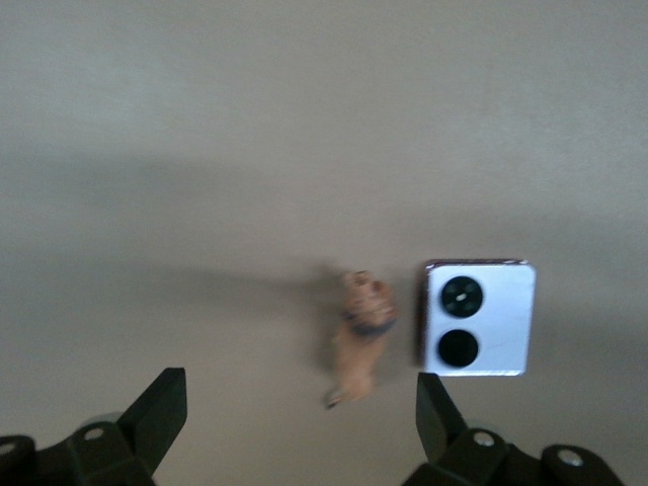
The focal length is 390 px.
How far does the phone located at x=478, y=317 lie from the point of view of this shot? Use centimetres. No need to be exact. Its depth is about 27 cm.
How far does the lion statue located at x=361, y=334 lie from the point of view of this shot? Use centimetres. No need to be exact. Its depth is about 25 cm.
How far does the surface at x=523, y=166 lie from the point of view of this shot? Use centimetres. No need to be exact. Its depth is about 27 cm.
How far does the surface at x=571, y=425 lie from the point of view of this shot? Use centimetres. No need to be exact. Its depth is about 31 cm.
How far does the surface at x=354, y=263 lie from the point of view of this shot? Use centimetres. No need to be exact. Its depth is about 28 cm.
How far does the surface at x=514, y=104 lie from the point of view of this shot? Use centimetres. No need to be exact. Its depth is about 26 cm.
